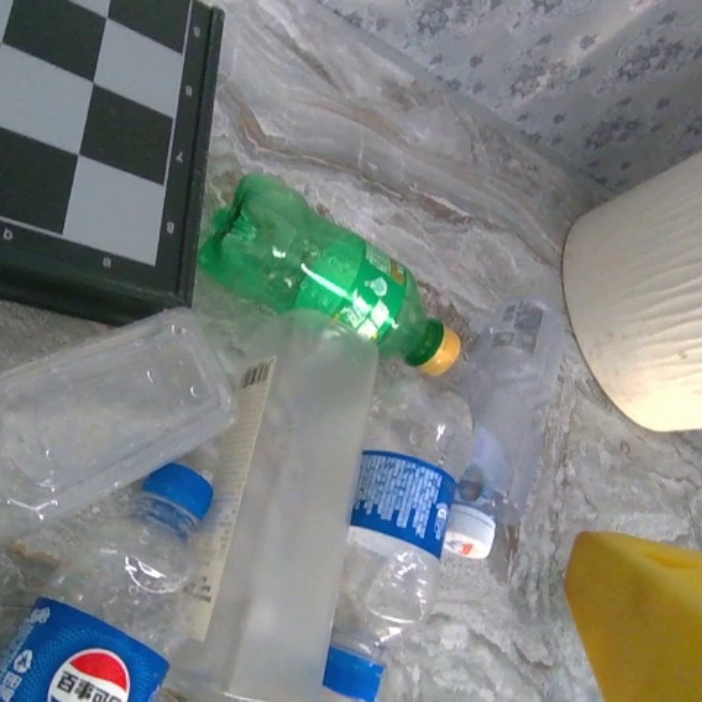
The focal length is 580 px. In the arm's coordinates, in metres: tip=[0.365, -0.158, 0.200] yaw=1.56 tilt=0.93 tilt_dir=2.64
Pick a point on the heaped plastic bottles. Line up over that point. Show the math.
Heaped plastic bottles: pixel (297, 439)
Spot straight below the gripper: (58, 559)
Offset right in the picture ≈ 0.091 m
Offset up in the picture ≈ 0.050 m
Picture right, in the arm's axes = (cos(yaw), sin(yaw)) = (cos(1.56), sin(1.56)) = (0.011, 1.000)
Picture up, in the arm's axes = (-sin(yaw), cos(yaw)) = (-1.000, 0.011)
Move = offset right · picture right + offset up · picture up = 0.091 · (0.011, 1.000) + 0.050 · (-1.000, 0.011) = (-0.049, 0.092) m
New position = tip + move = (0.365, -0.158) + (-0.049, 0.092) = (0.316, -0.066) m
Length of the move = √((-0.049)² + 0.092²) = 0.104 m
Lined up before the move (within 0.02 m)? 0.104 ≥ 0.02, so no
